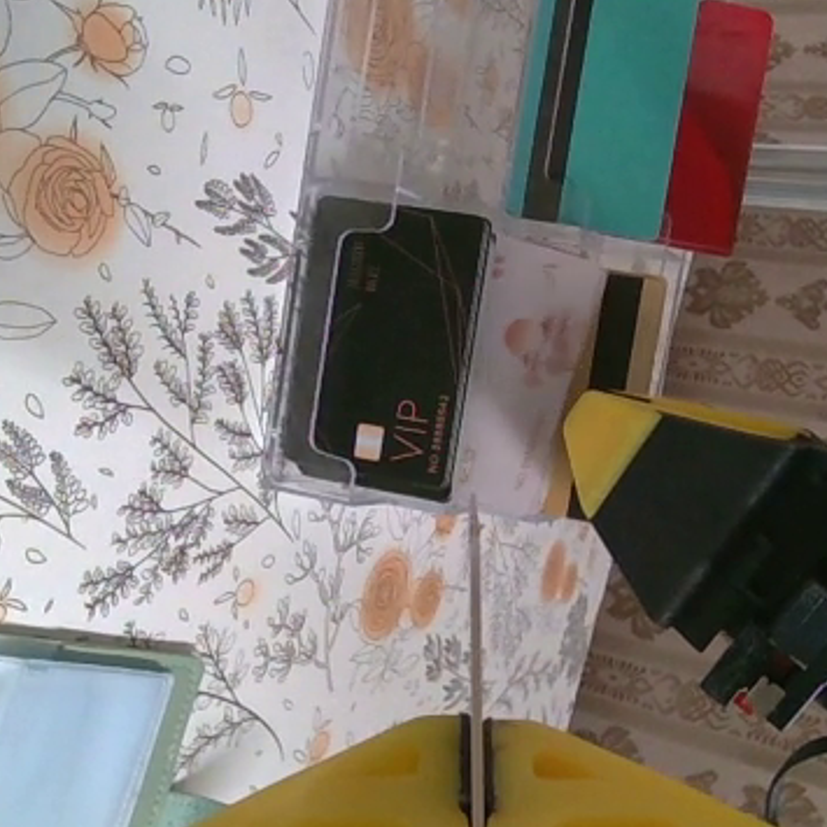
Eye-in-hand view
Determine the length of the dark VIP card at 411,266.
8.8 cm end to end.
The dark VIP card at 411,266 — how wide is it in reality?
I'd put it at 4.6 cm.
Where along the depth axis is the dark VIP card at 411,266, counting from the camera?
28.4 cm, roughly.
